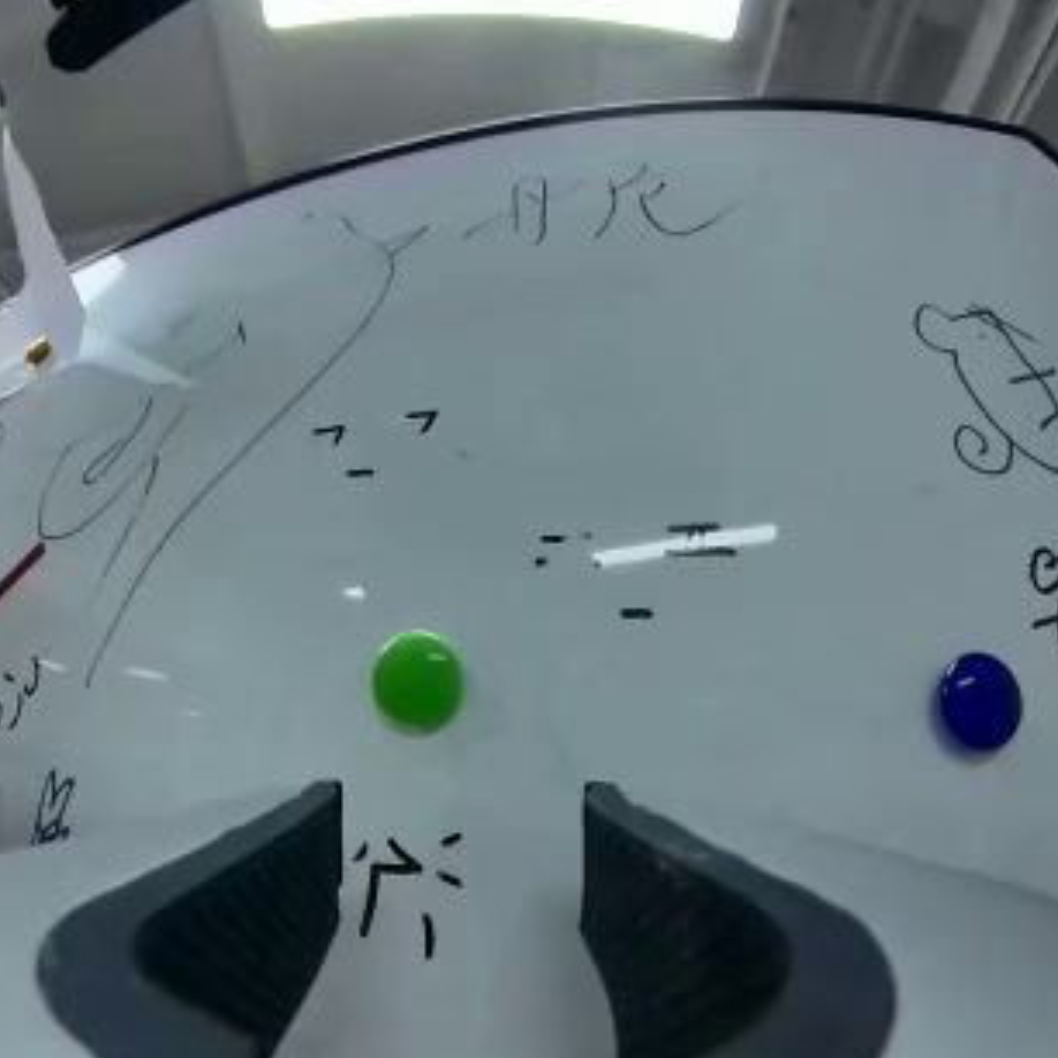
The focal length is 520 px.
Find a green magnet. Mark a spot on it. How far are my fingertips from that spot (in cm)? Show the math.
Where the fingertips would meet: pixel (436, 768), depth ≈ 10.7 cm
Green magnet: pixel (416, 675), depth ≈ 16.3 cm
Ahead = object depth - fingertip depth = 16.3 - 10.7 = 5.6 cm
Right of the fingertips ≈ -1.0 cm
Down from the fingertips ≈ -0.4 cm
Distance = √(ahead² + right² + down²) = √(5.6² + (-1.0)² + (-0.4)²) = 5.7 cm
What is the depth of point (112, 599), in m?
0.220
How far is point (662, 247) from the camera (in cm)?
25.3
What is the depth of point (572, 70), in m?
1.586
